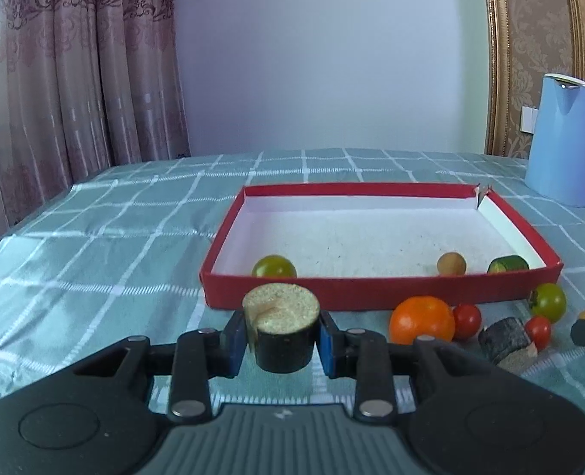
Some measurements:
**Question:** How much distance separates the camera from the green tomato at [274, 267]?
**Answer:** Around 9.1 in.

**Question:** The shallow red box at [378, 298] — depth?
**Answer:** Estimated at 8.6 in.

**Question:** Find which of the small tan longan at [452, 264] and point [440, 135] lies farther from the camera.
**Answer:** Point [440, 135] is farther.

**Question:** Of the green cucumber chunk at [508, 264] and point [251, 45], which one is farther from the camera?
**Answer:** Point [251, 45] is the farther one.

**Question:** Say the depth of point [120, 43].
**Answer:** It's 31.3 in away.

**Question:** Is point [257, 335] more remote from the camera than point [36, 184]? (Y/N)
**Answer:** N

**Question:** Looking at this photo, what's the depth of point [199, 389]?
**Answer:** Looks like 2.6 in.

**Question:** Depth of point [400, 97] from the viewer?
**Answer:** The camera is 40.0 in from point [400, 97].

